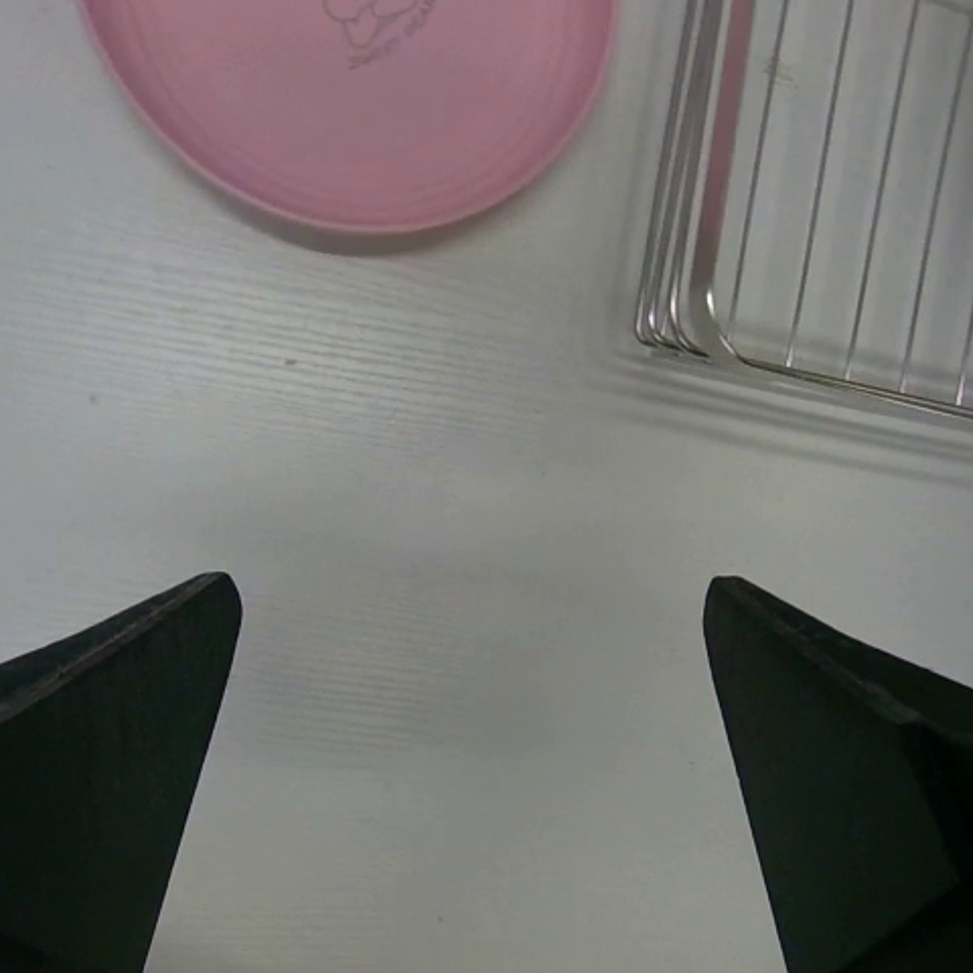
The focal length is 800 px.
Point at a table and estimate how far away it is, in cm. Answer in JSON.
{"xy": [369, 467], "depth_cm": 32.5}
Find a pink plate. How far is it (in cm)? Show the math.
Pixel: (349, 104)
Opposite edges: (148, 117), (582, 117)
Size in pixels = 582 − 148 = 434 px
Real size ≈ 16.5 cm
Depth = focal length × real size / size in pixels = 800 × 16.5 / 434 = 30.4 cm
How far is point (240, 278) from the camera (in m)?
0.308
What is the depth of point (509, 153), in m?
0.318
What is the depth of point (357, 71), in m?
0.309
